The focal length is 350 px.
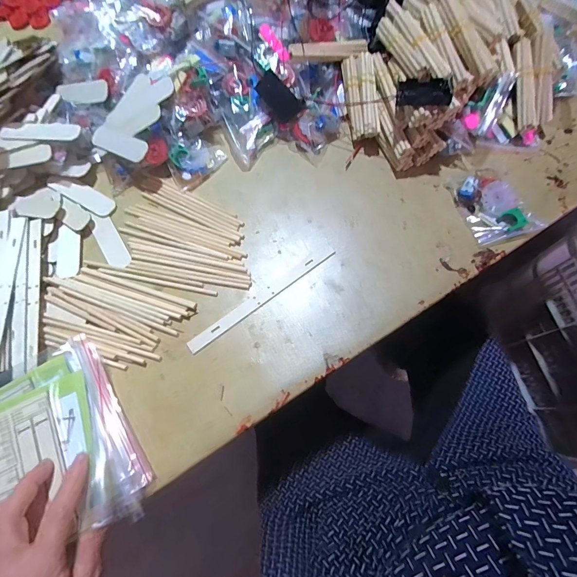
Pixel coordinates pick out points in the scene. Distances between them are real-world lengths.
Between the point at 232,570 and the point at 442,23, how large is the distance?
115.3cm

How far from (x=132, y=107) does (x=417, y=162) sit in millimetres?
372

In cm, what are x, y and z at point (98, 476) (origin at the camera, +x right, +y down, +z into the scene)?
(-16.5, 16.3, 30.8)

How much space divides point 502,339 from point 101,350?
746mm

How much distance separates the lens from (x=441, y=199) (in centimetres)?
44.0

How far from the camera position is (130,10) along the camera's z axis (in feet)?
1.486

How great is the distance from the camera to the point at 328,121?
0.461 metres

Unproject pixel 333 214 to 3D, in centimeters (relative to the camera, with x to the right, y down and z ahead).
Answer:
(5.5, -9.1, 43.7)

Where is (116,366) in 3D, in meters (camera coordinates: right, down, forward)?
(-0.187, 0.084, 0.385)

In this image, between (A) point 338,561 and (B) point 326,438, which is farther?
(B) point 326,438

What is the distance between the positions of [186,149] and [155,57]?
0.440 ft

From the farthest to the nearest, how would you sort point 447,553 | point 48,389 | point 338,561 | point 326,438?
point 326,438 > point 338,561 > point 48,389 > point 447,553

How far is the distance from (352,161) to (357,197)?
0.054m

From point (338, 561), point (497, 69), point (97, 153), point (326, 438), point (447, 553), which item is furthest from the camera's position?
point (326, 438)

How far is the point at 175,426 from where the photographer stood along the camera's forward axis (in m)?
0.365

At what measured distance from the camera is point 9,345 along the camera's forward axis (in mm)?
387

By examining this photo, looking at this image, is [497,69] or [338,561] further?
[497,69]

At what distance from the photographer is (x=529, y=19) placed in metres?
0.428

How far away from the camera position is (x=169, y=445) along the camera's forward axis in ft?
1.176

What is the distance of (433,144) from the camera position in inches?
16.70

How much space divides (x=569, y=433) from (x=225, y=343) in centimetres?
67.2

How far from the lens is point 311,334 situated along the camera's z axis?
38.8 centimetres
